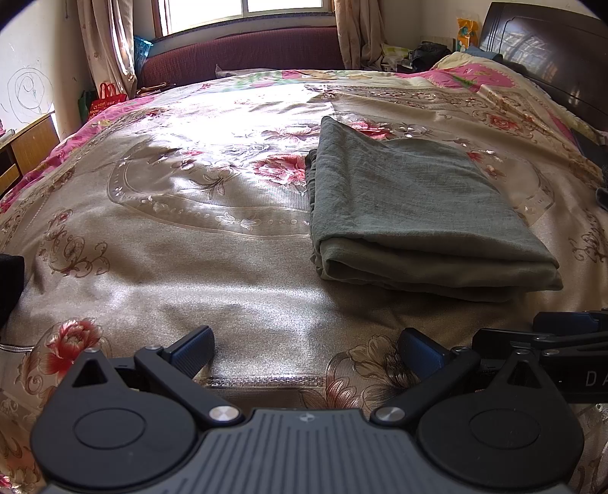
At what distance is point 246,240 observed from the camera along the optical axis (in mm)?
229

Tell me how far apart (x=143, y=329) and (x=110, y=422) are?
0.12 metres

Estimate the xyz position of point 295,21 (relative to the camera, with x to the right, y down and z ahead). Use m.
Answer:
(-0.093, -1.914, 1.615)

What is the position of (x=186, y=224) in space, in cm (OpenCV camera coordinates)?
(-11.2, -3.7, 24.7)

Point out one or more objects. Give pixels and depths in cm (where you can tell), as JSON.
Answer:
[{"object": "red bag", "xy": [106, 101], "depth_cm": 153.8}, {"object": "headboard", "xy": [547, 49]}, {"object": "bedspread", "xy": [171, 228], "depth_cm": 24.4}]

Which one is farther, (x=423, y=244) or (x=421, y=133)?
(x=421, y=133)

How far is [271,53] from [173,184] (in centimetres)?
202.4

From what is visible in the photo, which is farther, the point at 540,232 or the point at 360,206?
the point at 540,232

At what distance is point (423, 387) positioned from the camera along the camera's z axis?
7.0 centimetres

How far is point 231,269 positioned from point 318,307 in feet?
0.25

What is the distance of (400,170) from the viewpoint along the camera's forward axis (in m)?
0.26

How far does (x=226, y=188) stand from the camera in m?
0.28

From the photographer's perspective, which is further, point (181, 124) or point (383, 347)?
point (181, 124)

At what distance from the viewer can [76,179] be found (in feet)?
1.18

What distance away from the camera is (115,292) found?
0.19m

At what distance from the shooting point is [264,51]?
1.66m

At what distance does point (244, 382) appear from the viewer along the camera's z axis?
12.6cm

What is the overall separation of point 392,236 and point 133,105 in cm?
125.4
